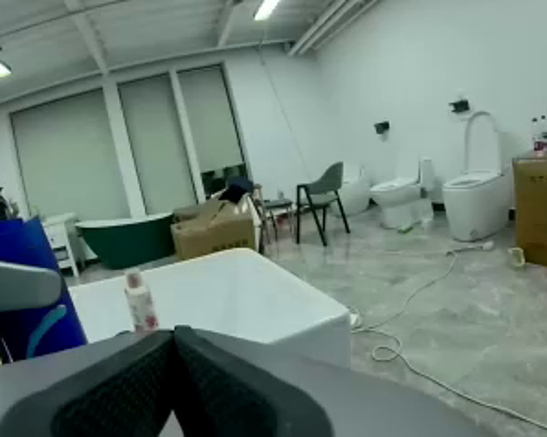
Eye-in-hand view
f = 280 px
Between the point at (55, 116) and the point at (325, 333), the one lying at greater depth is the point at (55, 116).
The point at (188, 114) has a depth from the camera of 12.1 feet.
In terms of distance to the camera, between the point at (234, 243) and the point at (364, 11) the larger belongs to the point at (364, 11).
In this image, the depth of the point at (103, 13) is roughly 6.7 feet.
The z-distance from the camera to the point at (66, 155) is 9.9 feet.
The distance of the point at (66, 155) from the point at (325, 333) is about 12.9 feet.
